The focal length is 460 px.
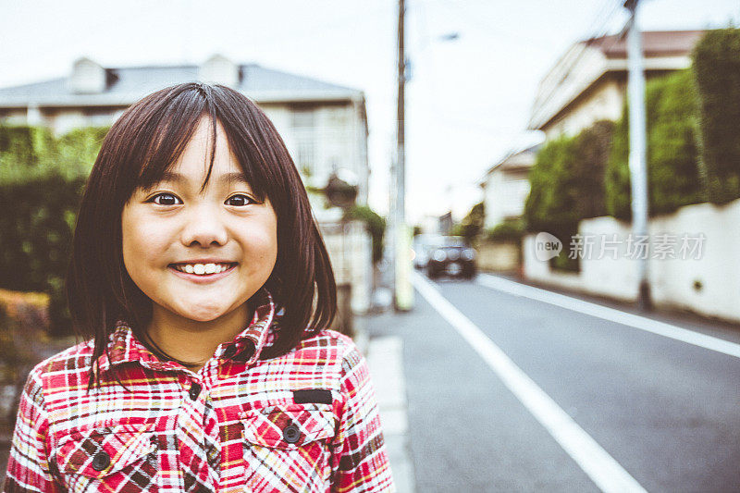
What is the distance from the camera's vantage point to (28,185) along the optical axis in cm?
566

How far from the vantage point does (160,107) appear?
0.91m

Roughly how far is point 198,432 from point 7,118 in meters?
18.6

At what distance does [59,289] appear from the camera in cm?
573

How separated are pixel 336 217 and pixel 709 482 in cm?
706

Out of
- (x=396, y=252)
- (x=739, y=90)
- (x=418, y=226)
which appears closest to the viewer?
(x=739, y=90)

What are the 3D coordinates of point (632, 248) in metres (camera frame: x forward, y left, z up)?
(10.78, -6.18, -0.04)

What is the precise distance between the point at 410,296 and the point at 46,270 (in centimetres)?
727

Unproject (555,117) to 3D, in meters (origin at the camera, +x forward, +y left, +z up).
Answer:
(20.31, -8.23, 5.71)

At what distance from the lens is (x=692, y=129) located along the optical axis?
8008 millimetres

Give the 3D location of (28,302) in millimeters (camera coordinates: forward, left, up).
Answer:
(3977, 2971, -490)

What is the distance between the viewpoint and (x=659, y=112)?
945 centimetres

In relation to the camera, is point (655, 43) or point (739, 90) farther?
point (655, 43)

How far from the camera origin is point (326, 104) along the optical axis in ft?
65.1

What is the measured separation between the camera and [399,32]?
11453 millimetres

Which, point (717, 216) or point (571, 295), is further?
point (571, 295)

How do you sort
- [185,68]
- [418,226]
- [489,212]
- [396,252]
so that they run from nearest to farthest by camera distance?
1. [396,252]
2. [185,68]
3. [489,212]
4. [418,226]

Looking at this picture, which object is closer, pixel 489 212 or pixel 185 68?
pixel 185 68

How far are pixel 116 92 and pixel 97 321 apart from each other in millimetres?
20062

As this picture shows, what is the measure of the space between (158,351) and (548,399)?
14.1 feet

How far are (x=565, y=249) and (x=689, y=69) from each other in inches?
392

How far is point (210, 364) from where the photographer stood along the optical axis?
94cm

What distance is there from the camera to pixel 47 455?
0.91m
